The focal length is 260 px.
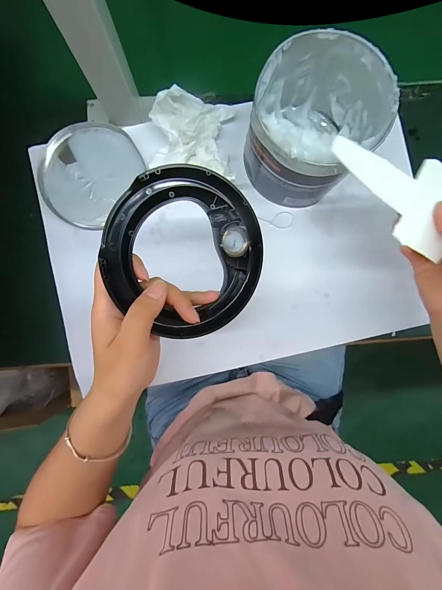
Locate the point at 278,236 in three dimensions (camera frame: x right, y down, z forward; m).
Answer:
(0.073, -0.075, 0.337)

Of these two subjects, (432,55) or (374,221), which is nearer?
(374,221)

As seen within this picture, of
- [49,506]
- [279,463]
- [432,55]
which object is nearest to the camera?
[279,463]

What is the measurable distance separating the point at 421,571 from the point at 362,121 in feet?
1.274

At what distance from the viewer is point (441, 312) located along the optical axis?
260 millimetres

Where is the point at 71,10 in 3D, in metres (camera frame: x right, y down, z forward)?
(-0.123, -0.235, 0.218)

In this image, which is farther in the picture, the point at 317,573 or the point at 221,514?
the point at 221,514

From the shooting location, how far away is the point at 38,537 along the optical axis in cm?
24.4

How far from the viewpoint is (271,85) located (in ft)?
0.955

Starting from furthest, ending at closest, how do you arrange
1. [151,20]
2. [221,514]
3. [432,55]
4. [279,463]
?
[151,20]
[432,55]
[279,463]
[221,514]

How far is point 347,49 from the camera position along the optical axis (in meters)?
0.254

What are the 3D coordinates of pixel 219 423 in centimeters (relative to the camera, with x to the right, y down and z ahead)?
(-0.2, 15.3, 31.3)

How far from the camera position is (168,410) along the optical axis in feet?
1.538

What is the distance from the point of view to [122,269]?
191 mm

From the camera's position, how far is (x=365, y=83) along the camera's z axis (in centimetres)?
26.6

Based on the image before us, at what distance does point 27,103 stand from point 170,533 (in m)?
0.699

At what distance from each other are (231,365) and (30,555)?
24.9 cm

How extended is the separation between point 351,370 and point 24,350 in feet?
3.887

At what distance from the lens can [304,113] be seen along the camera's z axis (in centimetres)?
33.1

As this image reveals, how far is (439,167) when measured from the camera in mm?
248

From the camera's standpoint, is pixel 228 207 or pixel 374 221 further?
pixel 374 221

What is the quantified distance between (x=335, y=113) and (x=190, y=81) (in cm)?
68.2

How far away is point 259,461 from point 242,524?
4.8 cm
